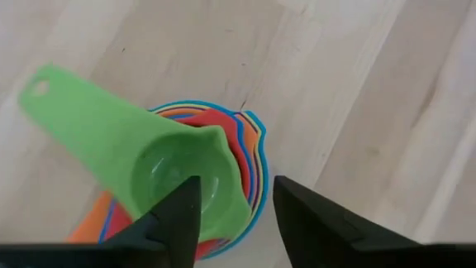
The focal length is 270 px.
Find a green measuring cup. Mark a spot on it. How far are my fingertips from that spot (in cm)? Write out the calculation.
Where the fingertips would meet: pixel (237, 193), depth ~ 10.9 cm
Green measuring cup: pixel (142, 151), depth ~ 13.1 cm
Forward = object depth - fingertip depth = 13.1 - 10.9 = 2.2 cm
Right of the fingertips ~ -4.4 cm
Down from the fingertips ~ -1.7 cm
Distance = sqrt(forward**2 + right**2 + down**2) = sqrt(2.2**2 + (-4.4)**2 + (-1.7)**2) = 5.2 cm
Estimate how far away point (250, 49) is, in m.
0.211
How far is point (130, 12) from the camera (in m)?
0.213
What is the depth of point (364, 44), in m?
0.213
